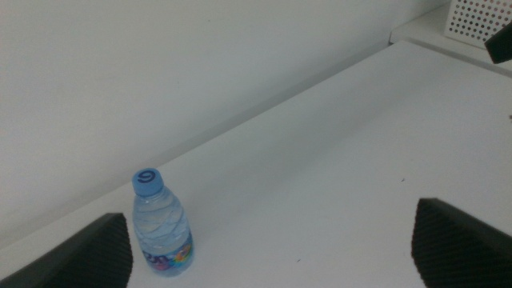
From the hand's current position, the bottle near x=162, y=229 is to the left.
